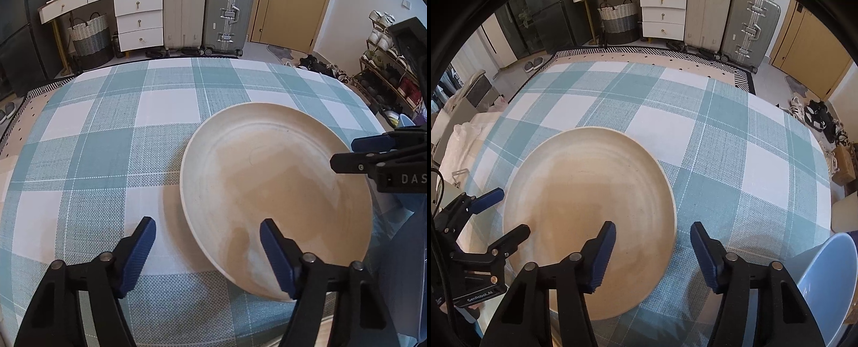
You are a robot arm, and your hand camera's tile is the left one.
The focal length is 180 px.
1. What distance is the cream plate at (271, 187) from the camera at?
198mm
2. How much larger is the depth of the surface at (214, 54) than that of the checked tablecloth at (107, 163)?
1380mm
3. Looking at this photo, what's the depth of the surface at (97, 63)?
1340mm
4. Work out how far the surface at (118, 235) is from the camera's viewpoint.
152mm
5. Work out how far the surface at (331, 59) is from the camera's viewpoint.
1847mm
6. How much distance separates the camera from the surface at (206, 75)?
312mm
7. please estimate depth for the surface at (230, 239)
159mm
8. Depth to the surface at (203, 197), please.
172mm
